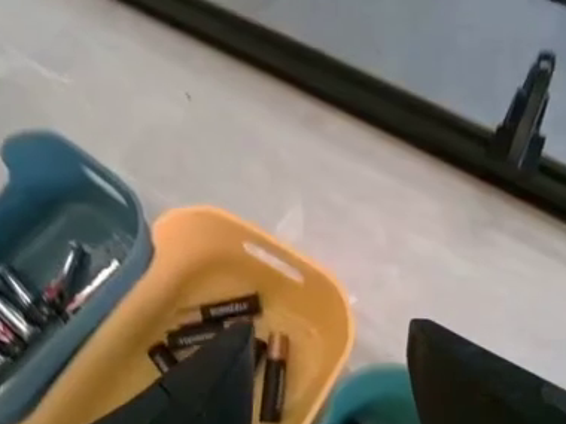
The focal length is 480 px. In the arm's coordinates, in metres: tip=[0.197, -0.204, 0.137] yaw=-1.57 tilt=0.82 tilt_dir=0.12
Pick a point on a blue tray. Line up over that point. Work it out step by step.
Blue tray: pixel (66, 201)
Where the gripper would land: (343, 413)
Gap right in the image ≈ -0.154 m
Gap up in the image ≈ 0.123 m
Image right, in the arm's axes = (cos(yaw), sin(yaw)) = (cos(-1.57), sin(-1.57)) = (0.001, -1.000)
Image up, in the arm's axes = (-sin(yaw), cos(yaw)) = (1.000, 0.001)
Move = gap right × image right + gap up × image up = -0.154 × (0.001, -1.000) + 0.123 × (1.000, 0.001) = (0.123, 0.154) m
New position = tip + move = (0.197, -0.204) + (0.123, 0.154) = (0.320, -0.050) m
Length of the move = √(0.123² + 0.154²) = 0.197 m
Lined up to begin with (within 0.02 m)? 0.197 ≥ 0.02, so no
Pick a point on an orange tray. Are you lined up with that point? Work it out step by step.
Orange tray: pixel (221, 261)
Where the gripper would land: (343, 413)
Gap right in the image ≈ -0.058 m
Gap up in the image ≈ 0.077 m
Image right, in the arm's axes = (cos(yaw), sin(yaw)) = (cos(-1.57), sin(-1.57)) = (0.001, -1.000)
Image up, in the arm's axes = (-sin(yaw), cos(yaw)) = (1.000, 0.001)
Move = gap right × image right + gap up × image up = -0.058 × (0.001, -1.000) + 0.077 × (1.000, 0.001) = (0.077, 0.058) m
New position = tip + move = (0.197, -0.204) + (0.077, 0.058) = (0.274, -0.146) m
Length of the move = √(0.077² + 0.058²) = 0.096 m
Lined up (within 0.02 m)? 0.096 ≥ 0.02, so no
